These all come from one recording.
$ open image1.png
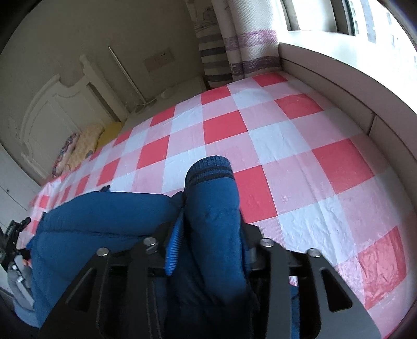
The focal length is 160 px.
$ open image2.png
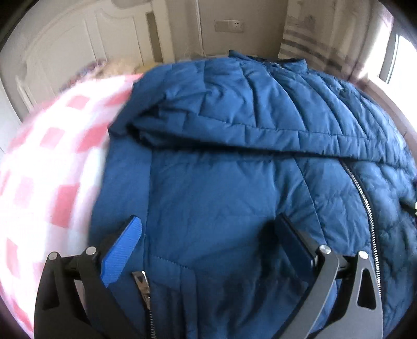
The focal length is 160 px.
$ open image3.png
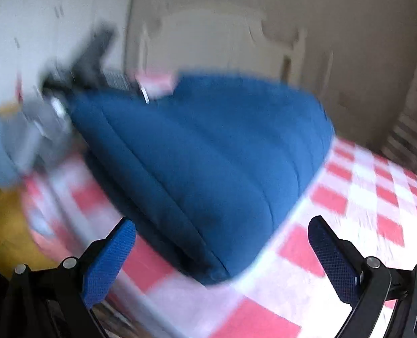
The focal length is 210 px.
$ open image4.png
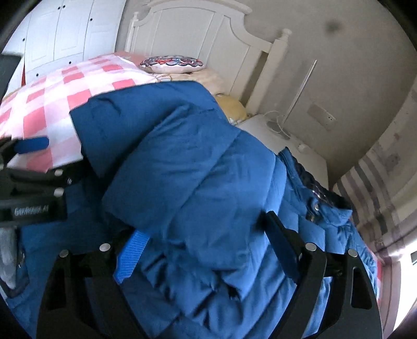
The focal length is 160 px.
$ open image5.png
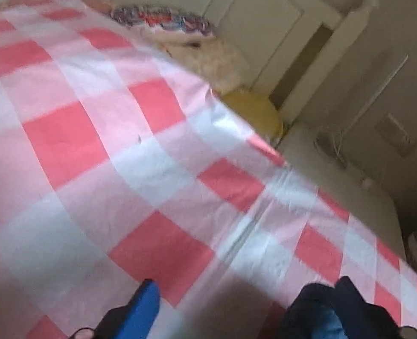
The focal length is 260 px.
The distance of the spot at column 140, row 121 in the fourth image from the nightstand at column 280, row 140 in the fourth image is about 0.743 metres.
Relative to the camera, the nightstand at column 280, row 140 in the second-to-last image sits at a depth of 0.732 metres.
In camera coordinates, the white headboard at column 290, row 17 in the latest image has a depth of 0.802 metres.
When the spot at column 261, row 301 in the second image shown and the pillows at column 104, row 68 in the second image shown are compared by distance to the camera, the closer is the spot at column 261, row 301 in the second image shown.
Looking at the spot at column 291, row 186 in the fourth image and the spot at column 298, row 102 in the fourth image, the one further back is the spot at column 298, row 102 in the fourth image.
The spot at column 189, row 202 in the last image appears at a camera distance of 0.219 metres.
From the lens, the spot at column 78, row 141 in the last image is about 0.188 metres away.
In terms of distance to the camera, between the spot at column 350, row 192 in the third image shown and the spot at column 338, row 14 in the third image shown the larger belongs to the spot at column 338, row 14 in the third image shown.
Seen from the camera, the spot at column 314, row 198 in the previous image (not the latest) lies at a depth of 0.226 metres.
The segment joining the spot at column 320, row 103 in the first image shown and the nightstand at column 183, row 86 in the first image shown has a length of 0.824 metres.
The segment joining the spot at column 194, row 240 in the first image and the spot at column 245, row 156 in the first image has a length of 0.110 metres.
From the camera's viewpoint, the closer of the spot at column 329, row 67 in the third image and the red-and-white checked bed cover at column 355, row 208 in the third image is the red-and-white checked bed cover at column 355, row 208 in the third image.
